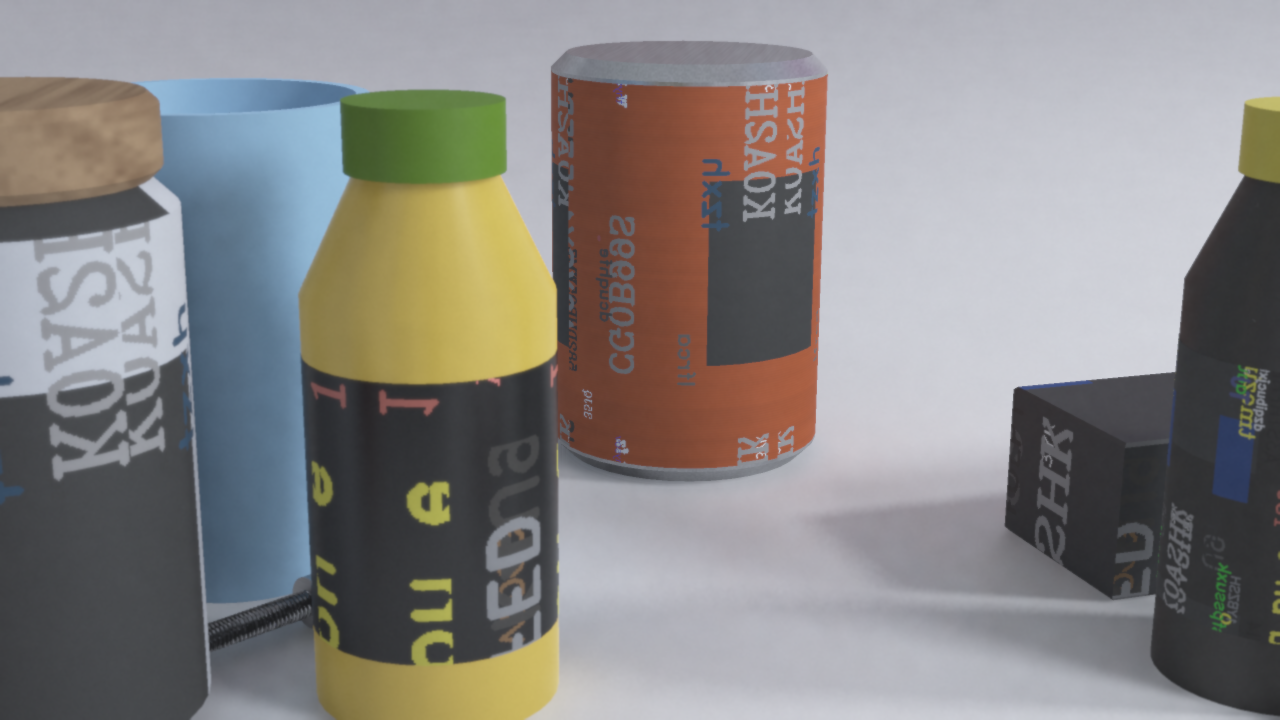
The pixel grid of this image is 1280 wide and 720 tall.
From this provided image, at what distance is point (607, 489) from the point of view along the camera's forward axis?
0.460 m

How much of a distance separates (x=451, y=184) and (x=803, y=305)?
0.573 ft

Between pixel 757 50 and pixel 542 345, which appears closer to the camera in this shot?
pixel 542 345

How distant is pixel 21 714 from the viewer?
0.973 feet

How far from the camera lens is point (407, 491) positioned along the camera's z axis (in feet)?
1.028

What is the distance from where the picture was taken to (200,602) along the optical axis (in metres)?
0.324

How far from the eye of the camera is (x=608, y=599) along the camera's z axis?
39.0 cm

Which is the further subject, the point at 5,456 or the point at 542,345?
the point at 542,345

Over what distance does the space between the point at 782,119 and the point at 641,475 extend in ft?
0.332

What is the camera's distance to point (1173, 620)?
1.146ft

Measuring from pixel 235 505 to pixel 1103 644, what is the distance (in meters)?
0.187

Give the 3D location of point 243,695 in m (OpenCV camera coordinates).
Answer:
(-0.078, 0.066, 0.343)

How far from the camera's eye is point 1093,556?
39.6 centimetres

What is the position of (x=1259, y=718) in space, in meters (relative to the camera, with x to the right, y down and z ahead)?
(0.119, 0.069, 0.337)

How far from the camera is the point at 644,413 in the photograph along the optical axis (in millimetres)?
459

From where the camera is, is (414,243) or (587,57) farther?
(587,57)

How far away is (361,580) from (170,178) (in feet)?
0.308
